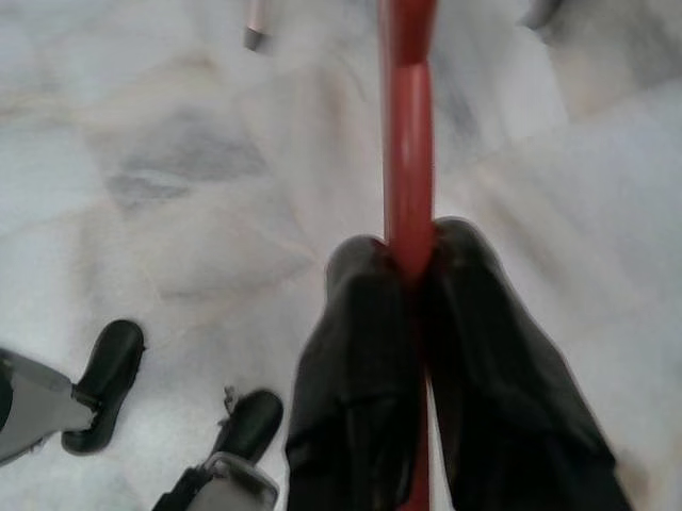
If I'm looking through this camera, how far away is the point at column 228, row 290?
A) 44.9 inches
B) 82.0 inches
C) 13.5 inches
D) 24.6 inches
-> D
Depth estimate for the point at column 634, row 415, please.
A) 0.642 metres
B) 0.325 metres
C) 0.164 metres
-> A
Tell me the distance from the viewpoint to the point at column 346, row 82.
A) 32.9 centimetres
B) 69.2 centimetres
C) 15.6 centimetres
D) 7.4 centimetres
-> B
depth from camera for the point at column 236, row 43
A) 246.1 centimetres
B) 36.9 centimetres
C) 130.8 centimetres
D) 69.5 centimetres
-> D
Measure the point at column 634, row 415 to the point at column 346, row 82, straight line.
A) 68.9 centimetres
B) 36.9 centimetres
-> A
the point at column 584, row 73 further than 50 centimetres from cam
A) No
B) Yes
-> B
